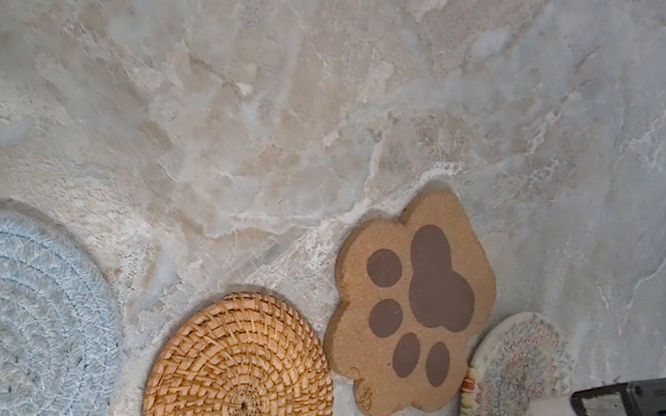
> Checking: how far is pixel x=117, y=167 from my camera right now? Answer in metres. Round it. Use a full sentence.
The camera is separated from pixel x=117, y=167 by 0.20 metres.
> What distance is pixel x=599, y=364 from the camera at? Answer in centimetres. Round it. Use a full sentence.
Seen from the camera, pixel x=599, y=364 lies at a depth of 42 centimetres.
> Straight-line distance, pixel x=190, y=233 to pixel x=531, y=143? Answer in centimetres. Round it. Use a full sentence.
Taking depth into account, pixel x=190, y=233 and pixel x=531, y=143 are 24 centimetres apart.
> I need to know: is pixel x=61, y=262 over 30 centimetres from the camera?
no
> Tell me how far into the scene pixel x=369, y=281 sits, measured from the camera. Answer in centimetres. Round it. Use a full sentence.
From the lens, pixel x=369, y=281 is about 28 centimetres away.
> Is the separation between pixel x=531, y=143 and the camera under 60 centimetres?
yes
